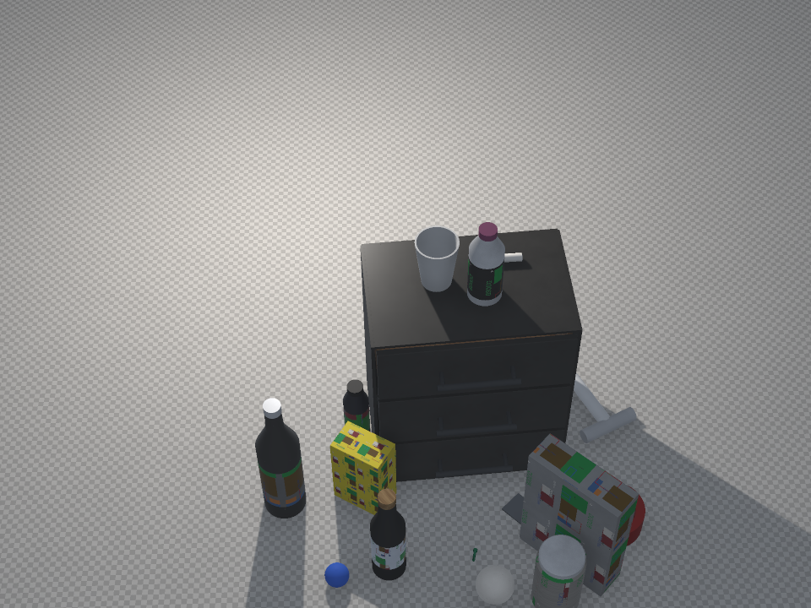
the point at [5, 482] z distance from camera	2.53 m
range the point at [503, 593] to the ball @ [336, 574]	0.29 m
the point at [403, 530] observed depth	2.30 m
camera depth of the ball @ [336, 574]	2.36 m
